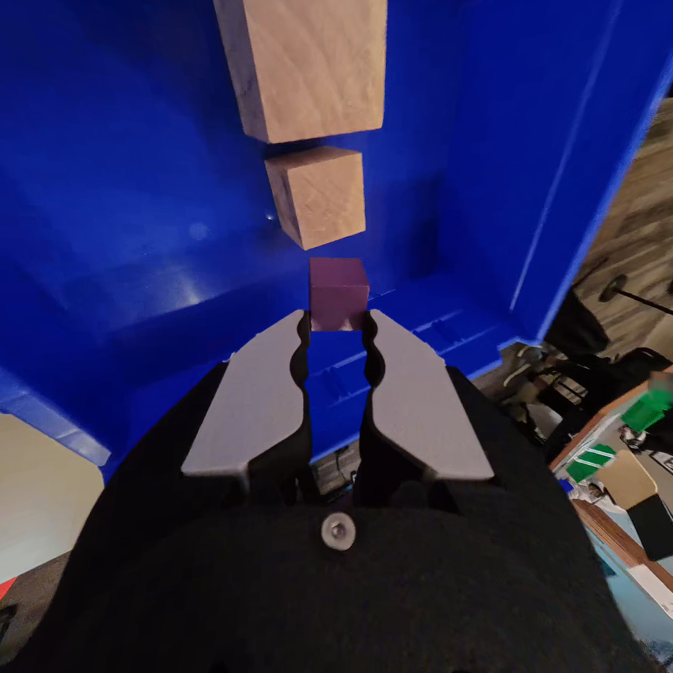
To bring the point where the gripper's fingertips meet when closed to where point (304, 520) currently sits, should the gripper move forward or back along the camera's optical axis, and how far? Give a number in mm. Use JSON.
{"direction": "back", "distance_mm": 93}

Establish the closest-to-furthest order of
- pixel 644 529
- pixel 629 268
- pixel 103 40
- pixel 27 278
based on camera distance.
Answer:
pixel 103 40 → pixel 27 278 → pixel 644 529 → pixel 629 268

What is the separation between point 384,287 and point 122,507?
0.727ft

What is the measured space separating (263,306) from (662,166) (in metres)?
2.526

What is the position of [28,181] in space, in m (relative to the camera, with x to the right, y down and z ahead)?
(-0.133, -0.067, 0.122)

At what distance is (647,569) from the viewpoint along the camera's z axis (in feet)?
8.686

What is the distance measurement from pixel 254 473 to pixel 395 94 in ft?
0.670

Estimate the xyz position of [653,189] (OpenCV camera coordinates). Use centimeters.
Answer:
(190.5, -88.3, 169.5)

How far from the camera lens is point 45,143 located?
11.8 centimetres

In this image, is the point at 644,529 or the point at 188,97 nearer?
the point at 188,97

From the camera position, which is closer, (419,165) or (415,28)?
(415,28)

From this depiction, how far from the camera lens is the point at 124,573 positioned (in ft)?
0.147

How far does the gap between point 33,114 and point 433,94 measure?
198 mm

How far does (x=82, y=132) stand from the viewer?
12.1 centimetres

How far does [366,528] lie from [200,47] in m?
0.184

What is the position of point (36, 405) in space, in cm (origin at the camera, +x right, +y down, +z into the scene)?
(-13.9, 3.2, 13.1)

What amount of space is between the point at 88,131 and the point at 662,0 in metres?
0.225

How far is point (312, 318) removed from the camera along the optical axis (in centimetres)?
12.7

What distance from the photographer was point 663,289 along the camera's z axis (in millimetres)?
2840

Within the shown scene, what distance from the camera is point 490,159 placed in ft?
0.572

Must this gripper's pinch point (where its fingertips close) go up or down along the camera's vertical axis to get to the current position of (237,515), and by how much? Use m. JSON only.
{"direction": "down", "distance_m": 0.043}

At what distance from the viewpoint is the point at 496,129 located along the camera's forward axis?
0.164 metres

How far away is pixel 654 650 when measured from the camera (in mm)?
4541

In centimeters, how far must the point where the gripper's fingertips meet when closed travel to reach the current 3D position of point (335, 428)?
7.2

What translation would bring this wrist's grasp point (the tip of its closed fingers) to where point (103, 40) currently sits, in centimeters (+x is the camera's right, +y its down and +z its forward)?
(-9.1, -10.4, -3.4)

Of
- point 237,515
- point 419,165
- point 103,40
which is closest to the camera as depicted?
point 237,515

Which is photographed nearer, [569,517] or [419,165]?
[569,517]
